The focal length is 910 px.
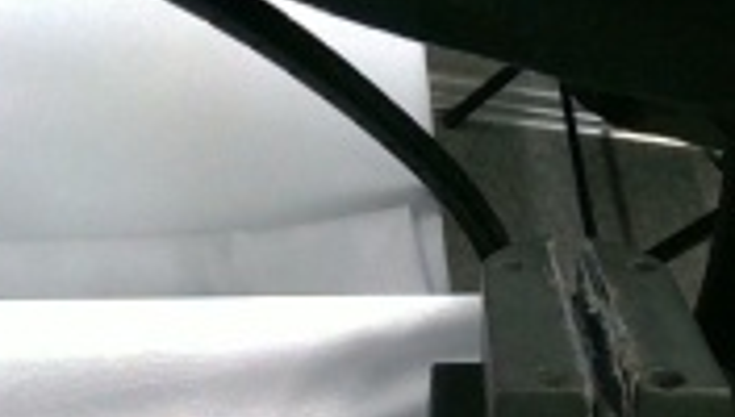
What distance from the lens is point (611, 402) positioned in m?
0.084

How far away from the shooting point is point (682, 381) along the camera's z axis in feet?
0.262

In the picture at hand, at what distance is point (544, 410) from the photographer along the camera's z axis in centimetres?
8.0

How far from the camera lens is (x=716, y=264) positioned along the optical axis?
0.372 metres

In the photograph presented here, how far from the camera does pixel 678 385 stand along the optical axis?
0.080 metres

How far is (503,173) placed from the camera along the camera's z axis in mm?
1260

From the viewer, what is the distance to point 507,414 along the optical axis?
0.263 feet

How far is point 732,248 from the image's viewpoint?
0.360 metres
